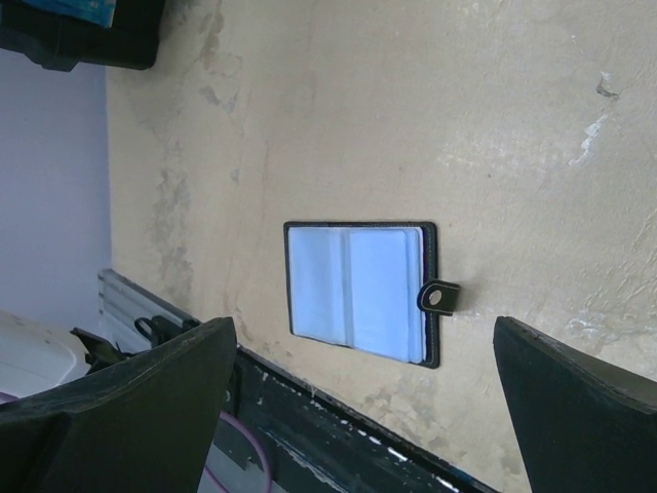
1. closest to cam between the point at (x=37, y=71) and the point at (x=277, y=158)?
point at (x=277, y=158)
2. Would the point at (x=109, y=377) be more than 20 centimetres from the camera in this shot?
No.
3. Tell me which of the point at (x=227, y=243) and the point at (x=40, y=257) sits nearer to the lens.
point at (x=227, y=243)
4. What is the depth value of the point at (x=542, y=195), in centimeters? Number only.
24.7
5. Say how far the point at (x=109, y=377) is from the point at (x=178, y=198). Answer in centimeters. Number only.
49.1
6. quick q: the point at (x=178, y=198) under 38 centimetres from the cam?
No.
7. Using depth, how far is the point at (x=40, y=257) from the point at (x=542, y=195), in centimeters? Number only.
70.2
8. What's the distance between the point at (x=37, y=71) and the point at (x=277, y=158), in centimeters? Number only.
43.7
